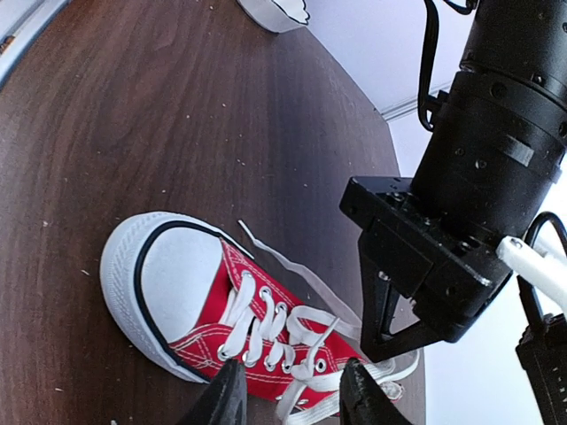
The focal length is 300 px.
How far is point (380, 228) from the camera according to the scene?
9.8 cm

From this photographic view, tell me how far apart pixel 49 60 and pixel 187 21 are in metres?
0.154

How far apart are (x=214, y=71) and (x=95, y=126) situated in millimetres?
142

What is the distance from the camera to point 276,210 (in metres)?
0.279

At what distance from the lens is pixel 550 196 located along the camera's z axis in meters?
0.480

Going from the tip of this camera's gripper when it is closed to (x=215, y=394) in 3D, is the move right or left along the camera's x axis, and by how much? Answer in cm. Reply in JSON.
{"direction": "left", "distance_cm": 2.1}

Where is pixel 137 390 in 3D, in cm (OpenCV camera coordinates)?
(-8.4, 10.0, 13.2)

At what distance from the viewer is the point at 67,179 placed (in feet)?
0.445

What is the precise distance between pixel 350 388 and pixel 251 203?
0.631 ft

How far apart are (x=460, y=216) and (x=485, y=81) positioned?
0.049m

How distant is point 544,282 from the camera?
7.3cm

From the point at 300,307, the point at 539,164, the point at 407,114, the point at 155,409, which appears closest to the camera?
the point at 539,164

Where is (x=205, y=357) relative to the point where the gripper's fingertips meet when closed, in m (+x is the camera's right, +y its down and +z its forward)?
(-0.042, 0.018, 0.040)

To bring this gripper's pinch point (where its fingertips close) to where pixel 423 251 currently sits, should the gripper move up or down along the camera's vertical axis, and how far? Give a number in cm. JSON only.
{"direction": "up", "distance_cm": 4.2}

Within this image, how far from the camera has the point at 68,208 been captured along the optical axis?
0.133 m

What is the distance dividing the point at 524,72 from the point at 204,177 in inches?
8.12

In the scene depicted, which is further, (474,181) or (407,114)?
(407,114)

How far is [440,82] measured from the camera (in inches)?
27.19

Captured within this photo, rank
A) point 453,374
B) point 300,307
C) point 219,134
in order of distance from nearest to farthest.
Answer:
point 300,307 < point 219,134 < point 453,374

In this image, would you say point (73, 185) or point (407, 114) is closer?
point (73, 185)

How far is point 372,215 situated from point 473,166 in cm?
4.0

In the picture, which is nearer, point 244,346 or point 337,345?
point 244,346

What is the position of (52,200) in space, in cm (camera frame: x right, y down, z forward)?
(-12.5, -0.5, 12.6)

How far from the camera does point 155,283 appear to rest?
4.76 inches

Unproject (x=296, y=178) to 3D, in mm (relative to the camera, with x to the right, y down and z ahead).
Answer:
(9, -34, 321)

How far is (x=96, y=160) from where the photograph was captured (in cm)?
15.2

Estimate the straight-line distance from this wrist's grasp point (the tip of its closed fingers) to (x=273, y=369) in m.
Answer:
0.076
